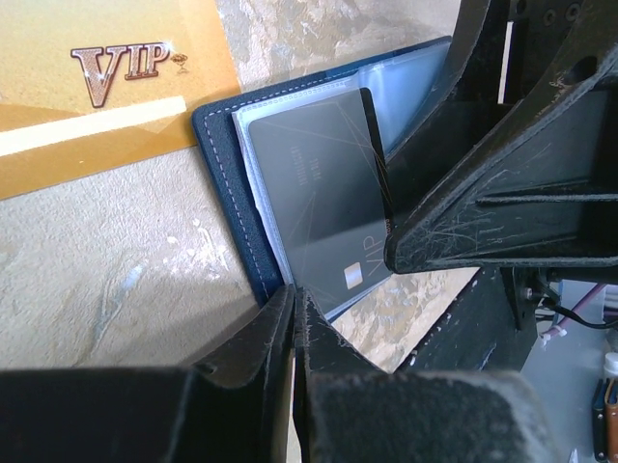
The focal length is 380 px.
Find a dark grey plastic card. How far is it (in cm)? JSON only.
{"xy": [319, 149], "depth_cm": 14.4}
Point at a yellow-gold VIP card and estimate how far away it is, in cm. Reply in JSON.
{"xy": [103, 77], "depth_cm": 10.4}
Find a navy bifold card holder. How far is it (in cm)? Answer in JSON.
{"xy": [213, 121], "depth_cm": 12.1}
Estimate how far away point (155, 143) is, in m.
0.115
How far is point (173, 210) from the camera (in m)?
0.121
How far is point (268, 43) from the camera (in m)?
0.143
